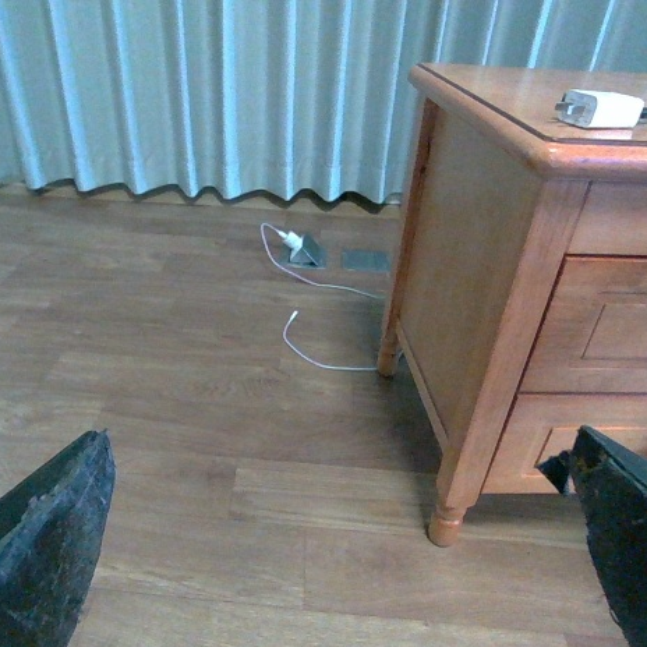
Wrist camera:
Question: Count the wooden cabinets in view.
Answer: There is one wooden cabinet.

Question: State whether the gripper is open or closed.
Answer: Open

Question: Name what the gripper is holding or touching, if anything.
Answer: Nothing

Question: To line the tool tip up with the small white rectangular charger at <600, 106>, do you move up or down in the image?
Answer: up

